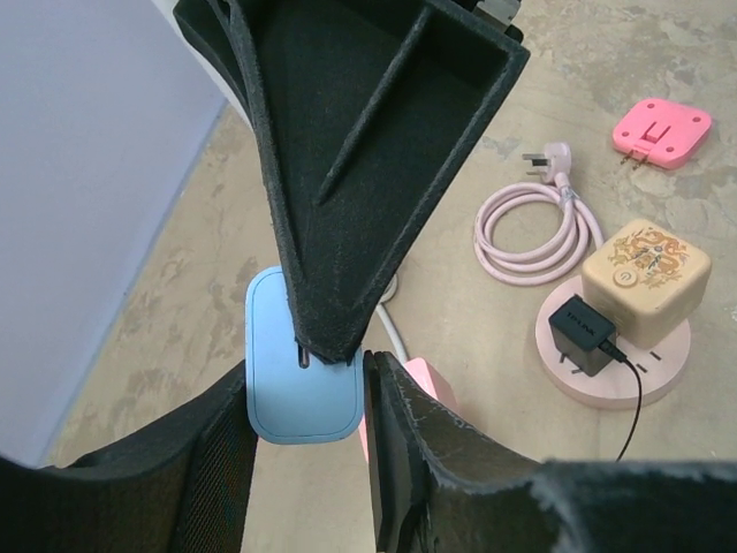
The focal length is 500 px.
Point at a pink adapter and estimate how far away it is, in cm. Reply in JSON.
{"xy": [663, 129], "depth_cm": 42.5}
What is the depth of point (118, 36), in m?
0.66
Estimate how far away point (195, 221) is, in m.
0.67
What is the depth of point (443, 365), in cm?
42.7
